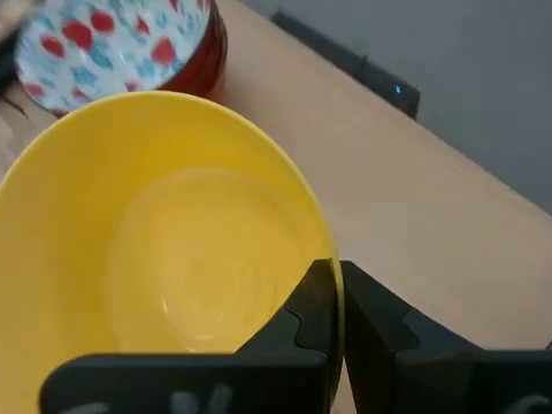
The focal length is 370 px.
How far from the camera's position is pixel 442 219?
0.728ft

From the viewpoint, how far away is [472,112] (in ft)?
4.222

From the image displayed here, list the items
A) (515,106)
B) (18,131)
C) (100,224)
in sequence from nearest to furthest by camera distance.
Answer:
1. (100,224)
2. (18,131)
3. (515,106)

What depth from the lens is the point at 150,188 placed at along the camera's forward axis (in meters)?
0.148

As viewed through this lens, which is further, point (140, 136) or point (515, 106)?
point (515, 106)

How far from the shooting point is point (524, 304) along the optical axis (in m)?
0.195

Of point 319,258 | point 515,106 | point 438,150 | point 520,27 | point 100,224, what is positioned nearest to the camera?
point 319,258

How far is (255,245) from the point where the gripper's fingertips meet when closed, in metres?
0.042

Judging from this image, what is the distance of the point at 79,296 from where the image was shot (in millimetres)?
143

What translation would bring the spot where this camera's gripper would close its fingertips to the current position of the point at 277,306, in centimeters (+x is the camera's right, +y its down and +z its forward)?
(-1.6, 1.7, 2.9)

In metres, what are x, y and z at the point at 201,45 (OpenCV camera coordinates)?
(-0.039, -0.086, 0.202)

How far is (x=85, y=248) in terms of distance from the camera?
0.477 ft

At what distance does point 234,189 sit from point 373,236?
11.7 centimetres

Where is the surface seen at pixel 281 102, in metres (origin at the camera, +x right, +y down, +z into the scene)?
(0.004, -0.076, 0.276)

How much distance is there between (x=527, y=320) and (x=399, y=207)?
0.303ft

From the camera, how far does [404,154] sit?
242 mm

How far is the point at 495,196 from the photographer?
0.219m

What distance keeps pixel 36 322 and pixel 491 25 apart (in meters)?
1.740

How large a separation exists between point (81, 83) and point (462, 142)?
1.272 metres

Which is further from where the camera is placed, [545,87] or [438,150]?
[545,87]

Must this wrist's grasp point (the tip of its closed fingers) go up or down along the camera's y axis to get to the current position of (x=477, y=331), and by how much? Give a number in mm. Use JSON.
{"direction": "down", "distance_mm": 49}

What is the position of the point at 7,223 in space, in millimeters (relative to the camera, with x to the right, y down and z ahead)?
(-85, 5, 123)

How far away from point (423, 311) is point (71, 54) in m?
0.271

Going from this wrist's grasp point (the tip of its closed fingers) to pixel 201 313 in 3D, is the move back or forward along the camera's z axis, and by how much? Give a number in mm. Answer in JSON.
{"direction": "forward", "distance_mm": 38}

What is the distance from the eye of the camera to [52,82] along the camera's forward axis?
8.97 inches

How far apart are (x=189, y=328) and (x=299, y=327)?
9.3 centimetres

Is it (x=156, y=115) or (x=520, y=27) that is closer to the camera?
(x=156, y=115)
